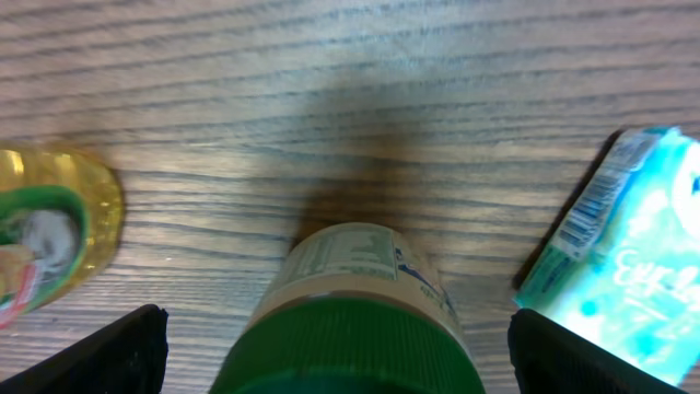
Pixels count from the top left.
From where the picture was taken, the teal packet located at (x=610, y=284) is about 111 millimetres away.
To be level with the yellow bottle located at (x=61, y=204), the gripper must still advance 33 millimetres.
The left/right gap between the gripper fingers and the teal packet located at (x=610, y=284) measures 84 millimetres right.
In the gripper frame, the yellow bottle located at (x=61, y=204)'s up/down displacement from the approach line is 20 millimetres up.
The lateral move that lines the hand up with the yellow bottle located at (x=61, y=204) is 96 millimetres left.
